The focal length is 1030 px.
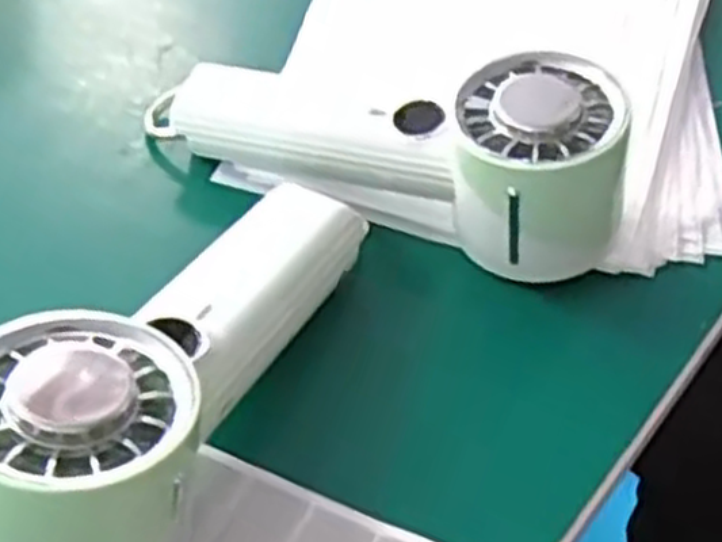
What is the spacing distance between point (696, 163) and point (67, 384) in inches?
11.84

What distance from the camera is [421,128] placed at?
1.242ft

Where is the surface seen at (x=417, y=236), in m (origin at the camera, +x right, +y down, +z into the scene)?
(0.022, -0.014, 0.405)

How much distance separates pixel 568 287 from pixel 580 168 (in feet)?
0.193

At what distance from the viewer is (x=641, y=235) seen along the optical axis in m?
0.408

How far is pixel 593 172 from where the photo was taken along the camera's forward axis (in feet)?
1.147

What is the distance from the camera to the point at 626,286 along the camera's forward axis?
1.294 feet

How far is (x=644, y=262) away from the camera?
15.78 inches

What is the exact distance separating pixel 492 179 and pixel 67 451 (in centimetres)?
17.4

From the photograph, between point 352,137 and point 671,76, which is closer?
point 352,137

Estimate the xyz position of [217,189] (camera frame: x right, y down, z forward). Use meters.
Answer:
(-0.058, -0.033, 0.417)

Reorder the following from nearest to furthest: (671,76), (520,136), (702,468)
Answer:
1. (520,136)
2. (671,76)
3. (702,468)

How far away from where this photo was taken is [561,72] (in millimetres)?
374

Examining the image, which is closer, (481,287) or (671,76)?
(481,287)

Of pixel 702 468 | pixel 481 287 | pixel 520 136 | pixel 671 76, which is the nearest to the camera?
pixel 520 136

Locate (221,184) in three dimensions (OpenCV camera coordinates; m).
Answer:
(-0.057, -0.035, 0.417)

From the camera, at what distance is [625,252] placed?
39.8cm

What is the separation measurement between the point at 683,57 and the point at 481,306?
0.207 metres

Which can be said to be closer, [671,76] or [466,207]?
[466,207]

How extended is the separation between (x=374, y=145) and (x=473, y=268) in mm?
60

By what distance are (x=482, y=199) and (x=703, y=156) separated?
0.465 feet

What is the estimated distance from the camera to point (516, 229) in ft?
1.200

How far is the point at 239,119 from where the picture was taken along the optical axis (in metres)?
0.400
